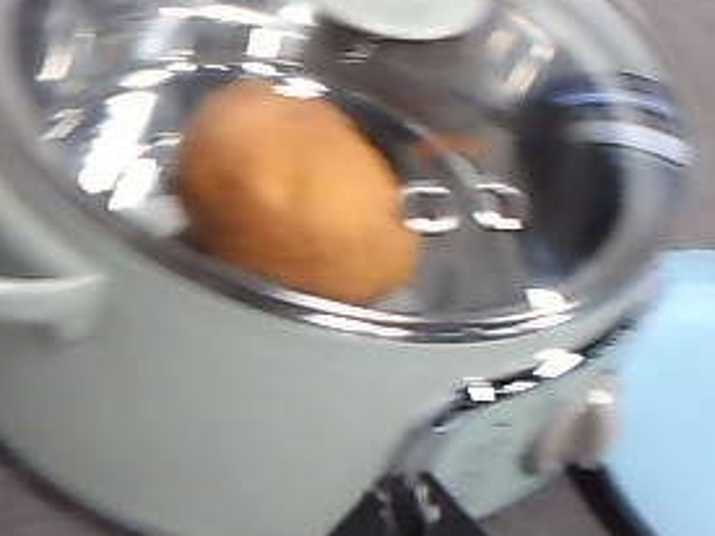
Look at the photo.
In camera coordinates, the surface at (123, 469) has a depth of 347 millimetres.
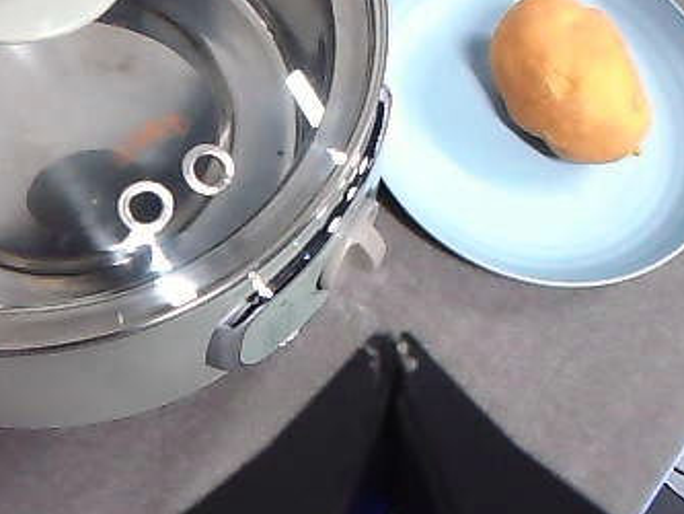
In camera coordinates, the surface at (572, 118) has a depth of 436 millimetres.
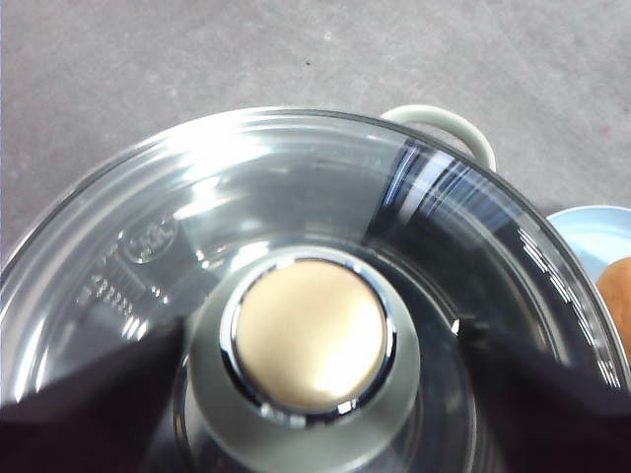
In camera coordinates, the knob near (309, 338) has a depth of 118 millimetres.
